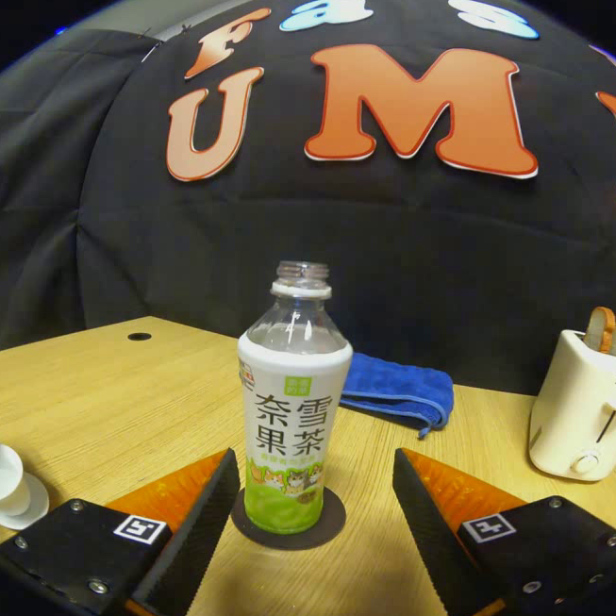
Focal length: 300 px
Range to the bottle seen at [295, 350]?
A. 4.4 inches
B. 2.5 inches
A. 4.4 inches

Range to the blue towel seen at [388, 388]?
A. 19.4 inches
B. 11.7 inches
B. 11.7 inches

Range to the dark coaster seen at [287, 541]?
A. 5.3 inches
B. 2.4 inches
A. 5.3 inches

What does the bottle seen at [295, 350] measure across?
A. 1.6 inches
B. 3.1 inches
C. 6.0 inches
A. 1.6 inches

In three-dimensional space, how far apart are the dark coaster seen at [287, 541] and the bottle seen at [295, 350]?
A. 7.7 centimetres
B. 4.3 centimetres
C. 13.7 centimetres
C. 13.7 centimetres

